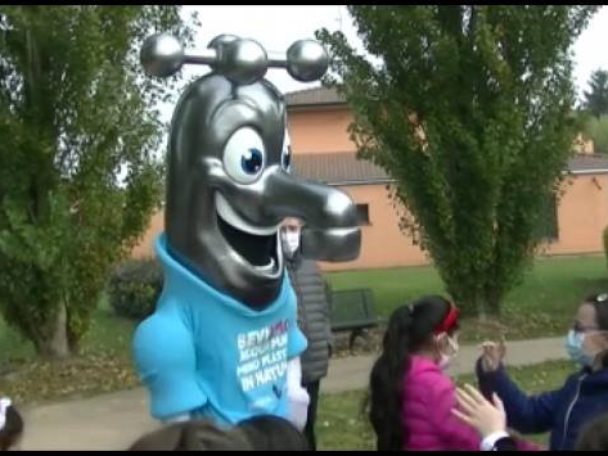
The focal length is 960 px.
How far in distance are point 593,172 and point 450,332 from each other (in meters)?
27.2

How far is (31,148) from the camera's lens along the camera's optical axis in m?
9.67

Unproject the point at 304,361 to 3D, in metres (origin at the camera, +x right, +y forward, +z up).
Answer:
(0.00, 5.11, -0.71)

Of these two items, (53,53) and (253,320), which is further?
(53,53)

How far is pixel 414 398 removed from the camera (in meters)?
3.50

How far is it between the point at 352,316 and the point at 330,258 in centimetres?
839

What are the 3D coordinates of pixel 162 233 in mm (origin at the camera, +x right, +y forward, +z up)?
(-535, 3654, -19)

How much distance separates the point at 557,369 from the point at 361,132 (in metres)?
4.48

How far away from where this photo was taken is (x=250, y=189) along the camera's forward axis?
11.2 feet

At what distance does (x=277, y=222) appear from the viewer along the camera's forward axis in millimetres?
3506

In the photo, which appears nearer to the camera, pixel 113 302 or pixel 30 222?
pixel 30 222

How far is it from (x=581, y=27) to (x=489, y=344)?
30.6 ft

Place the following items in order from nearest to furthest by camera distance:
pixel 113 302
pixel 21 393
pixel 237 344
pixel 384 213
pixel 237 344 → pixel 21 393 → pixel 113 302 → pixel 384 213

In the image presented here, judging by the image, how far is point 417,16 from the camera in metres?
11.7

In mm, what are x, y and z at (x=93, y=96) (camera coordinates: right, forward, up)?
(-2142, 9826, 1332)

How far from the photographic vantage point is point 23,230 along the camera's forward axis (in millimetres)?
9618

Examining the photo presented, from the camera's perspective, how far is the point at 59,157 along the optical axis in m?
10.1

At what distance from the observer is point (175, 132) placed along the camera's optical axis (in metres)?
3.54

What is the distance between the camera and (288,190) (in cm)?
340

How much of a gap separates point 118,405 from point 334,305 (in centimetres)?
369

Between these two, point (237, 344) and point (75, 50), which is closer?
point (237, 344)

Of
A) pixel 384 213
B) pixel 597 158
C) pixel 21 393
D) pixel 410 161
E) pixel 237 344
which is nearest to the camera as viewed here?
pixel 237 344

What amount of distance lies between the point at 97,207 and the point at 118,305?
20.2 ft
